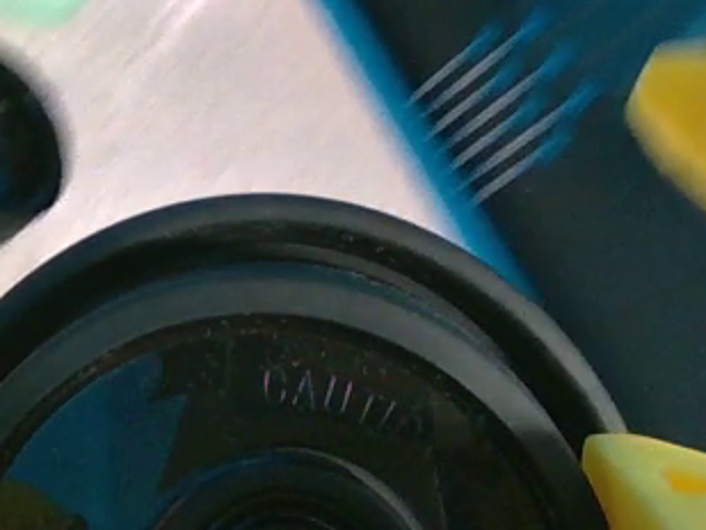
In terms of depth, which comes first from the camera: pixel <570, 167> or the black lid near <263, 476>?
the black lid near <263, 476>
